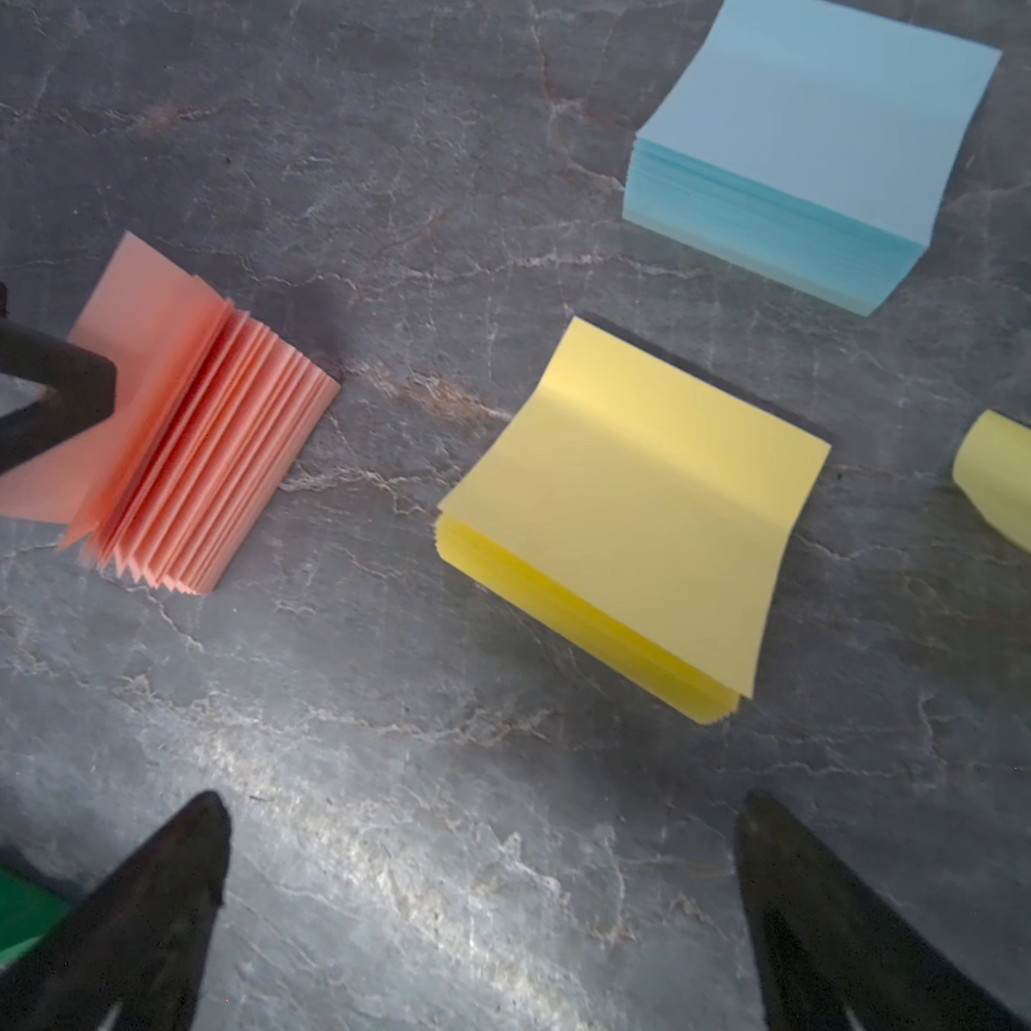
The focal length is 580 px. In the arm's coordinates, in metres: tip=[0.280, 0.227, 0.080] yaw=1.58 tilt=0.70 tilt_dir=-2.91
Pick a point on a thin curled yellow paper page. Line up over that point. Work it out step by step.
Thin curled yellow paper page: pixel (639, 484)
Where the gripper would land: (522, 751)
Error right in the image: about 0.034 m
Error up in the image: about 0.066 m
Image right, in the arm's axes = (cos(yaw), sin(yaw)) = (cos(1.58), sin(1.58)) = (-0.009, 1.000)
Image up, in the arm's axes = (-sin(yaw), cos(yaw)) = (-1.000, -0.009)
Move = error right * image right + error up * image up = 0.034 * (-0.009, 1.000) + 0.066 * (-1.000, -0.009) = (-0.066, 0.033) m
Target = tip + move = (0.280, 0.227) + (-0.066, 0.033) = (0.214, 0.260) m
Distance to move = sqrt((-0.066)^2 + 0.033^2) = 0.074 m
Lined up to begin with (within 0.02 m)? 0.074 >= 0.02, so no
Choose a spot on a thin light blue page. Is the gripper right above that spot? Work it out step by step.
Thin light blue page: pixel (823, 98)
Where the gripper would land: (522, 751)
Error right in the image: about 0.090 m
Error up in the image: about 0.170 m
Image right, in the arm's axes = (cos(yaw), sin(yaw)) = (cos(1.58), sin(1.58)) = (-0.009, 1.000)
Image up, in the arm's axes = (-sin(yaw), cos(yaw)) = (-1.000, -0.009)
Move = error right * image right + error up * image up = 0.090 * (-0.009, 1.000) + 0.170 * (-1.000, -0.009) = (-0.171, 0.088) m
Target = tip + move = (0.280, 0.227) + (-0.171, 0.088) = (0.109, 0.315) m
Distance to move = sqrt((-0.171)^2 + 0.088^2) = 0.192 m
Lined up (within 0.02 m)? 0.192 >= 0.02, so no
